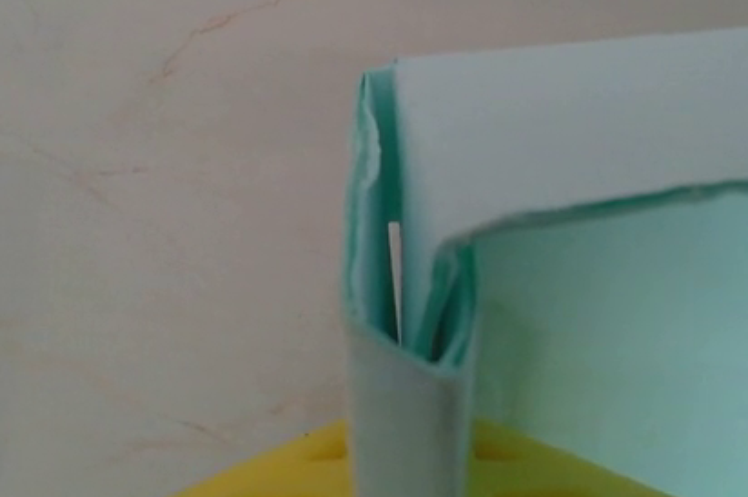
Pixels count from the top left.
(1) How far is the paper box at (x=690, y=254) displaced sideways from the gripper fingers?
Solution: 2.0 inches to the right.
(2) By how much should the gripper move forward to bring its tips level with the paper box?
Solution: 1.7 inches from the fingertips.
